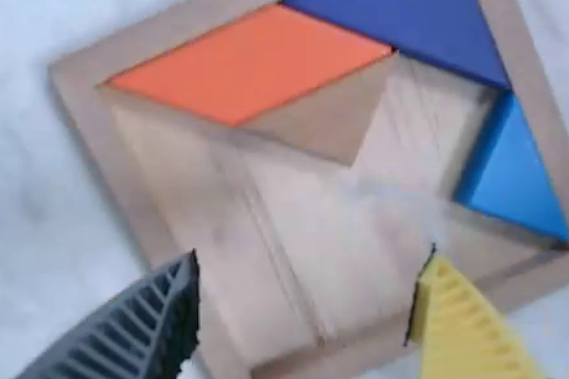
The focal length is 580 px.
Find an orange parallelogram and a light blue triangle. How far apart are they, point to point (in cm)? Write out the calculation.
Orange parallelogram: pixel (253, 61), depth ≈ 15.2 cm
Light blue triangle: pixel (512, 177), depth ≈ 16.0 cm
Offset across the image ≈ 7.7 cm
Depth offset = 16.0 - 15.2 = 0.8 cm
Distance = √(offset across the image² + depth offset²) = √(7.7² + 0.8²) = 7.7 cm
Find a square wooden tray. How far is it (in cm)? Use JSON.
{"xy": [84, 107], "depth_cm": 15.6}
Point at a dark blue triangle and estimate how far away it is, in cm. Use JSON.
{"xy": [408, 3], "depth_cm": 15.1}
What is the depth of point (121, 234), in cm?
17.3
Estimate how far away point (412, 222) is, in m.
0.172
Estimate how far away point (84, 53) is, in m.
0.153
